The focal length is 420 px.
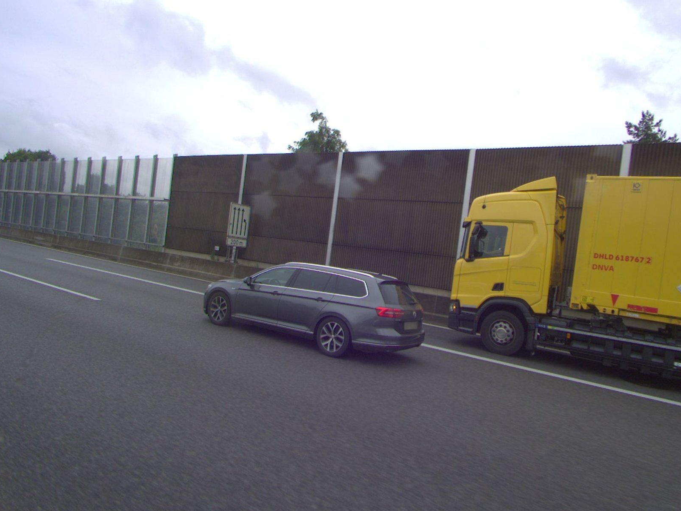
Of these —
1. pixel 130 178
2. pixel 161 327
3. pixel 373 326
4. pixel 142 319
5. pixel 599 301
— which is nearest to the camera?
pixel 373 326

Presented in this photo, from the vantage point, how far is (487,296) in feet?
31.5

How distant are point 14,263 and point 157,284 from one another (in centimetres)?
527

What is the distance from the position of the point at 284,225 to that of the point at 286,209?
30.6 inches

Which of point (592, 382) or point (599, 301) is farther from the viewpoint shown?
point (599, 301)

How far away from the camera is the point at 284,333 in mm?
7556

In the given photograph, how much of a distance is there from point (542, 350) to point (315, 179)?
13.2m

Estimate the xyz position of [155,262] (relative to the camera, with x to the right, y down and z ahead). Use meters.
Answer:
(-9.90, 0.40, 23.25)

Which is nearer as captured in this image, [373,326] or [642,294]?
[373,326]

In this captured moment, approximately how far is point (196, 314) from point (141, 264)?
53.6 feet

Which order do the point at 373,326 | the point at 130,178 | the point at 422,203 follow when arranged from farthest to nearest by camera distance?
the point at 130,178
the point at 422,203
the point at 373,326

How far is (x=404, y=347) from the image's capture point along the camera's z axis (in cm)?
621

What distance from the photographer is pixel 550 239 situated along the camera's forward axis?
8.94 meters

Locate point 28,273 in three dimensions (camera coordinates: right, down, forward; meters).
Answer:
(-9.29, 0.51, 13.11)

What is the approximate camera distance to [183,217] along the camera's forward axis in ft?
81.0

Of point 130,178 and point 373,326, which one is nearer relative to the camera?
point 373,326

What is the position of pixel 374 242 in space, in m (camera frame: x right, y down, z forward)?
(1.47, -0.54, 17.68)

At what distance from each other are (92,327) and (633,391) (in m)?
9.18

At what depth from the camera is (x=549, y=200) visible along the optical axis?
9.07m

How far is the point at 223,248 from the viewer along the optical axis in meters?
22.7

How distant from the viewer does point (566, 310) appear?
28.3 feet

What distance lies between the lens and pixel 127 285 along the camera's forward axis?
13.3 m

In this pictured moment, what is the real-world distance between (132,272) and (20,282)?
25.3 feet
